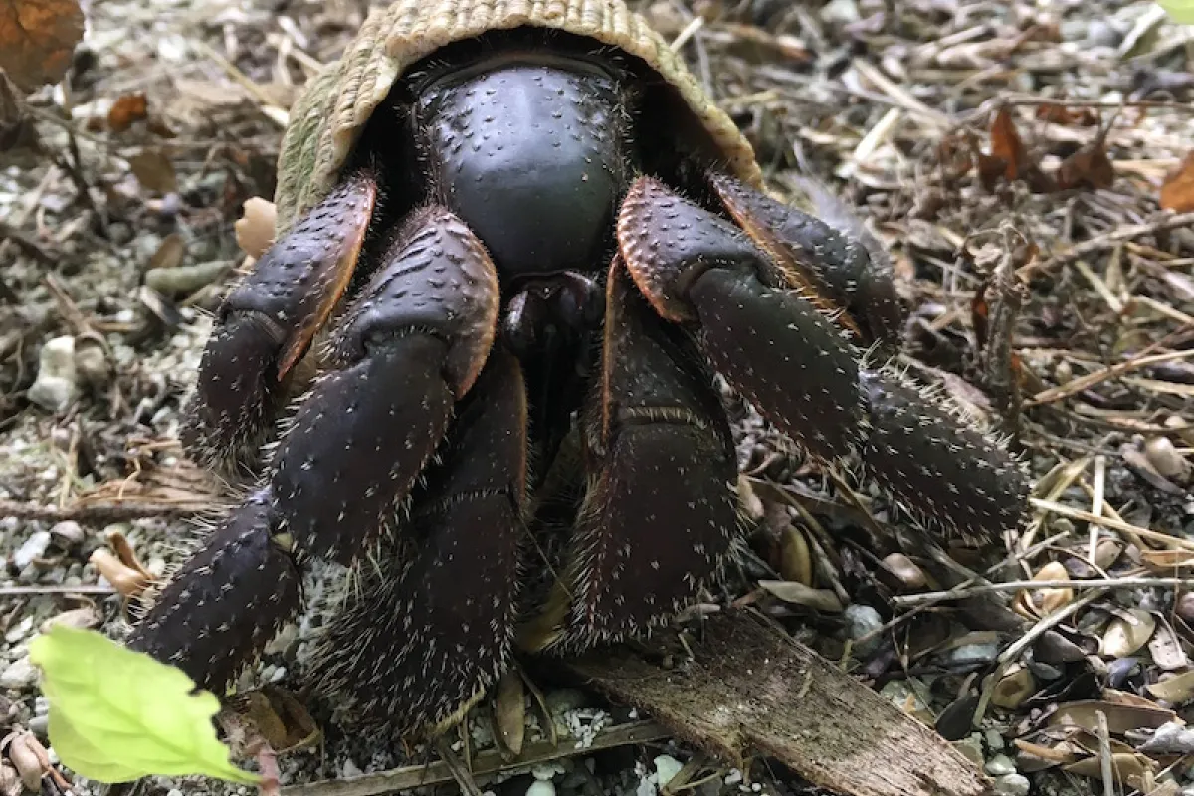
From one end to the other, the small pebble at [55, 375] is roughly 0.010 m.
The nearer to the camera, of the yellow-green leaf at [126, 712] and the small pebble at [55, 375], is the yellow-green leaf.
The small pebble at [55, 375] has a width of 0.005 m.
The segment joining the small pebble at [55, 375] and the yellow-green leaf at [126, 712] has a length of 0.101 m.
